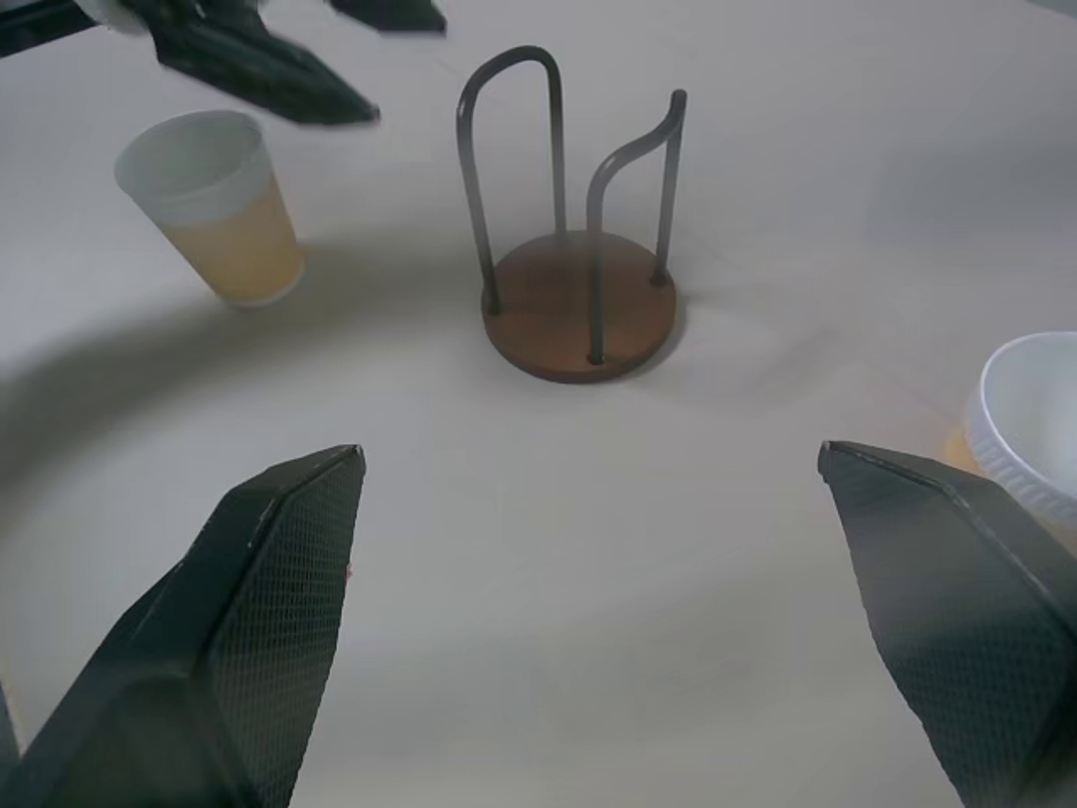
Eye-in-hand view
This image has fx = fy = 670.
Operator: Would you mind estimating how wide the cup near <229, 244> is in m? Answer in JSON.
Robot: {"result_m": 0.067}
